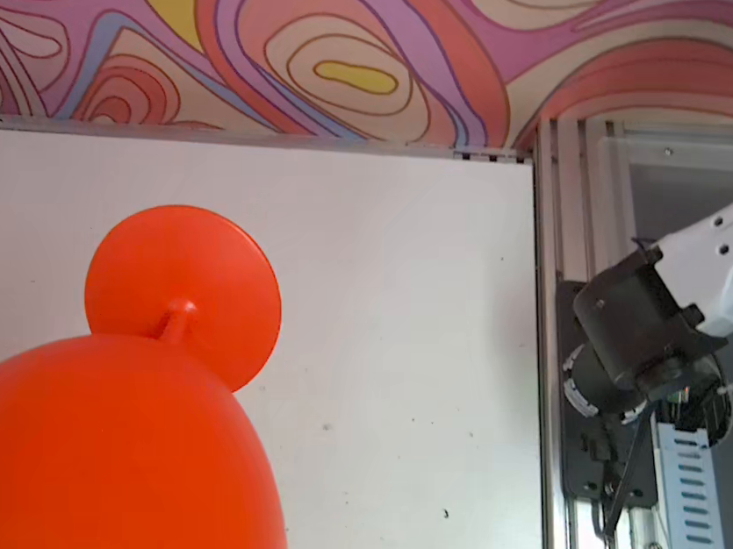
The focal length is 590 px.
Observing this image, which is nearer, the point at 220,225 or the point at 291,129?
the point at 220,225

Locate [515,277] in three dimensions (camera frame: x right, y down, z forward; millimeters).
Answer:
(143, 7, 621)

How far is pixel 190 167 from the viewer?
69.1cm

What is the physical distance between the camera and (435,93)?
2.344 ft

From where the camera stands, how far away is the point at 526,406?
0.546 m

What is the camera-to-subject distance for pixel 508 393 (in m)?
0.552

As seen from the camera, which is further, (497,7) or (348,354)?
(497,7)

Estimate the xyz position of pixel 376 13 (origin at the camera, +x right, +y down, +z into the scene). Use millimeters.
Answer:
(4, -243, 642)

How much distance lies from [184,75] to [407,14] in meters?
0.270

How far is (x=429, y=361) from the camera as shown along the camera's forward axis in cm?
56.5

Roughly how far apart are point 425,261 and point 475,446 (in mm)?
188

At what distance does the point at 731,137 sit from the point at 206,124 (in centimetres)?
60.2

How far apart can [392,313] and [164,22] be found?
39.8cm

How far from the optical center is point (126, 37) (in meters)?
0.684

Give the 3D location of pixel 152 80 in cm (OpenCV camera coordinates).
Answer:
(-26.7, -22.2, 72.6)

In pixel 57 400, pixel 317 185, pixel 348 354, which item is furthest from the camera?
pixel 317 185

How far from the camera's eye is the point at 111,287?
158mm

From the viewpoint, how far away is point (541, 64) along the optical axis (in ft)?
2.231

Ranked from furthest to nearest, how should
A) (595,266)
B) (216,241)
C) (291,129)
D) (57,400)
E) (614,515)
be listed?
(291,129), (595,266), (614,515), (216,241), (57,400)

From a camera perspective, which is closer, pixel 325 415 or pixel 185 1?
pixel 325 415

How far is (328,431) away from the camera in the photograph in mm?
522

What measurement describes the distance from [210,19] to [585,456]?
21.90 inches

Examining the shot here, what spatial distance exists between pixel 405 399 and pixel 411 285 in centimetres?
11.8
